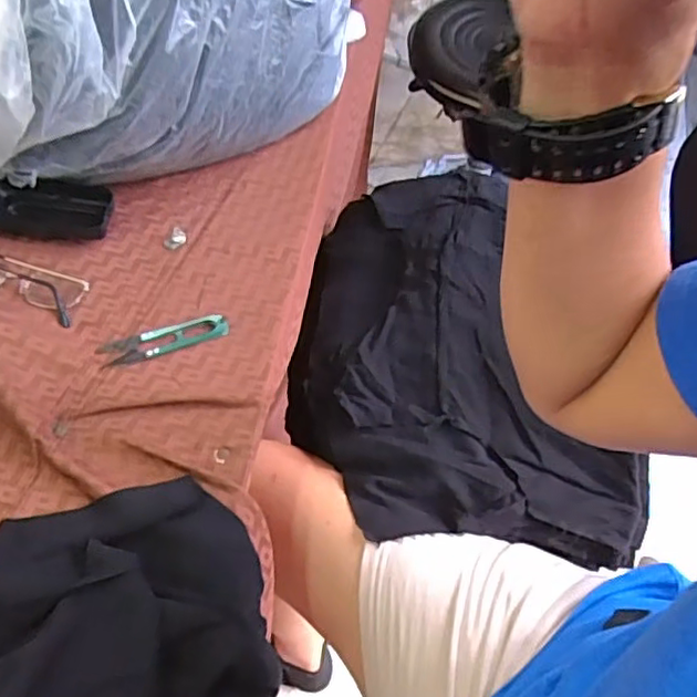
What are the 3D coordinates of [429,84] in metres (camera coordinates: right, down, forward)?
(0.126, -0.409, 1.044)

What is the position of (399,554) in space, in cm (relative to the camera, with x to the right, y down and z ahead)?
(4.2, 16.7, 54.5)

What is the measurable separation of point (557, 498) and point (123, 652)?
1.215 ft

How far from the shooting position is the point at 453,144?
1.594 metres

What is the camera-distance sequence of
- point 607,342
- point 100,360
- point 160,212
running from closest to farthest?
point 607,342, point 100,360, point 160,212

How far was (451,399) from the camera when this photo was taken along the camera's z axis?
61.2 centimetres

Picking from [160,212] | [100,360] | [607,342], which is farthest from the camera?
[160,212]

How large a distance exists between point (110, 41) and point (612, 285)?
0.389 meters

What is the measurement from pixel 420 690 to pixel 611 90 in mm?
439

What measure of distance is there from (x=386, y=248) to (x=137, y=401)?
342 millimetres

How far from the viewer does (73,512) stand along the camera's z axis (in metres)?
0.456

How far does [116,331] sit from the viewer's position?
54.6 centimetres

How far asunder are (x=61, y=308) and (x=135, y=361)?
8.4 cm

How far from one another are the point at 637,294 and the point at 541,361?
0.058 m

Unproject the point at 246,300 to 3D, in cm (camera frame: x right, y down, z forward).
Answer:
(-8.7, -4.1, 57.2)

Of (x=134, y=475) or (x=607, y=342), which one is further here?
(x=134, y=475)

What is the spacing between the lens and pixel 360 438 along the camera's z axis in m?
0.605

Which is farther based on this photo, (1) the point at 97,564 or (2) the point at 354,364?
(2) the point at 354,364

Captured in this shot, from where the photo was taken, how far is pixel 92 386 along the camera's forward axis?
0.515 metres

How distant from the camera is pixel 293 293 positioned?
58.0 centimetres

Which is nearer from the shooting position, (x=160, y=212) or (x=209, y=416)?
(x=209, y=416)

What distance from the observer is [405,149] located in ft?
5.216

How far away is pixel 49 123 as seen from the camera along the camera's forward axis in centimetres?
49.0
